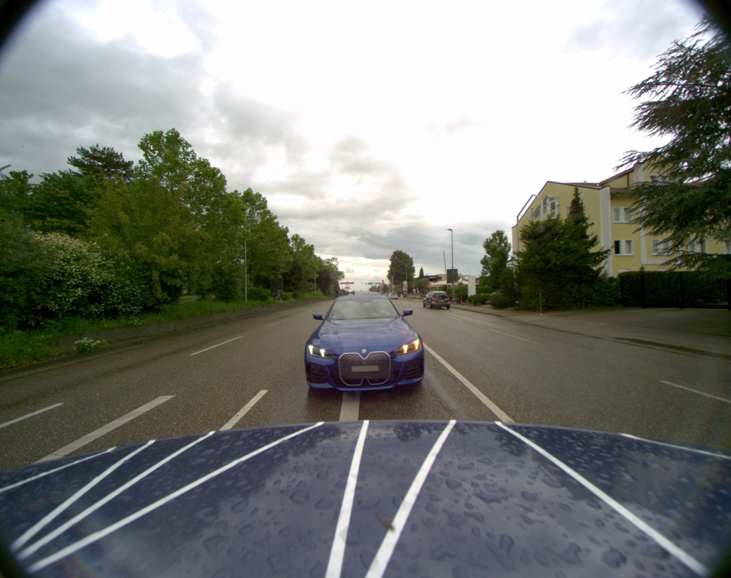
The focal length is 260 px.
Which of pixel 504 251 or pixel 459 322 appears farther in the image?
pixel 504 251

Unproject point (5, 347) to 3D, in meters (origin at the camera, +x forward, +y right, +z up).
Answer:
(6.19, -8.72, -1.35)

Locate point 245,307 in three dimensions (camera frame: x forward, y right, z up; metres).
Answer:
(19.11, -9.07, -1.18)

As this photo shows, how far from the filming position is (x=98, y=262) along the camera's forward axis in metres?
9.38

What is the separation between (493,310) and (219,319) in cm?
1889

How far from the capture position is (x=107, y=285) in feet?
30.1

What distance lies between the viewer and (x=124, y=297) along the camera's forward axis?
9.66 metres

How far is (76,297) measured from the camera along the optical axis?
773 cm

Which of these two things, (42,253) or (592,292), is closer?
(42,253)

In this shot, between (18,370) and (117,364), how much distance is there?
185 cm

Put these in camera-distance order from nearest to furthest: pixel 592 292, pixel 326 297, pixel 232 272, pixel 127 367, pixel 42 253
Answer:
pixel 127 367, pixel 42 253, pixel 592 292, pixel 232 272, pixel 326 297

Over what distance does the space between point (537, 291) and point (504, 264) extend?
3013 centimetres

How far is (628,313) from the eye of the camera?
528 inches

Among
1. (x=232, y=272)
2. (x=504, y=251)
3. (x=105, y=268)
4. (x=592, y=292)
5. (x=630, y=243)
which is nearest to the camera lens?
(x=105, y=268)

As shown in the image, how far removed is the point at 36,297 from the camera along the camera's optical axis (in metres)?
7.25

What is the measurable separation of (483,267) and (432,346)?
136 ft

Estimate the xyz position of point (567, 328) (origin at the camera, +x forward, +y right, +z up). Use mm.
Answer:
(11253, 8810, -1585)

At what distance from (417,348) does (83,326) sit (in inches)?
421

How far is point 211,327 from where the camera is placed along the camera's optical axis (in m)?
13.9

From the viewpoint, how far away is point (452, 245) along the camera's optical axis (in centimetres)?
3044

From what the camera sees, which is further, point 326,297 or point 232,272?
point 326,297

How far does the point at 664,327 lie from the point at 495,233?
37337 millimetres

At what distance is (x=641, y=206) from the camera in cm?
1021
